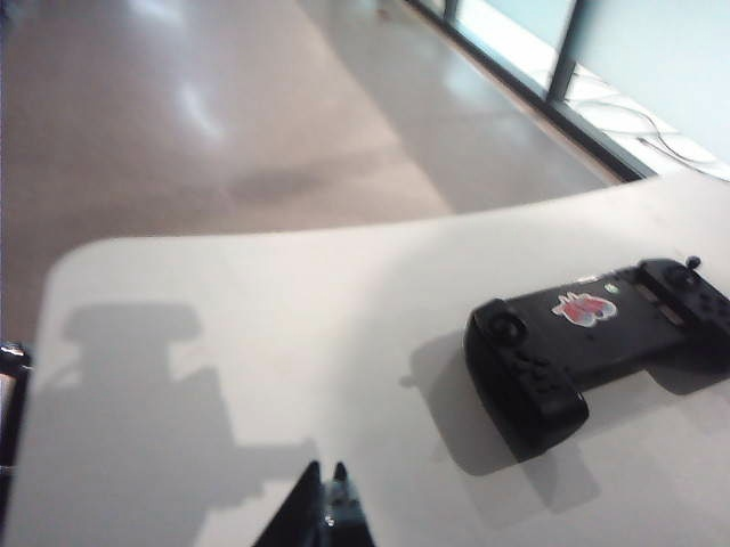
In this image, is the remote control @ <593, 342> less than 23 cm from the tips of the fingers?

no

